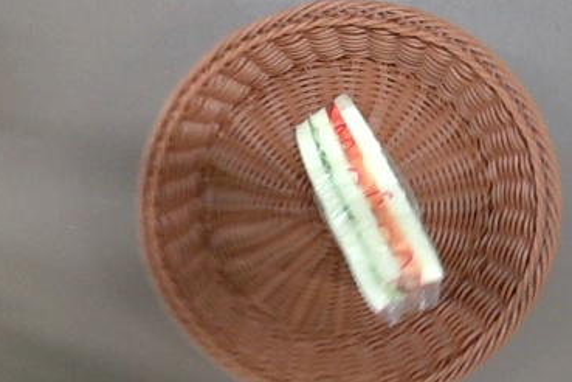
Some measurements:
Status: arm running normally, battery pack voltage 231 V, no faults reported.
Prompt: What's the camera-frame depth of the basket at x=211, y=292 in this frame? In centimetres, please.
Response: Roughly 47.0 centimetres

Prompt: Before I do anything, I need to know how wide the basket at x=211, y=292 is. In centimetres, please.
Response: Roughly 29.0 centimetres

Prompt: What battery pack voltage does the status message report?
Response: 231 V

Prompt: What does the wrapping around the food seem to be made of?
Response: It seems to be clear plastic film.

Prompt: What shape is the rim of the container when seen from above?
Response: The rim is round, close to a circle.

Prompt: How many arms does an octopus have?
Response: Eight arms

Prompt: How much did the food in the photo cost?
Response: I can't tell from the photo.

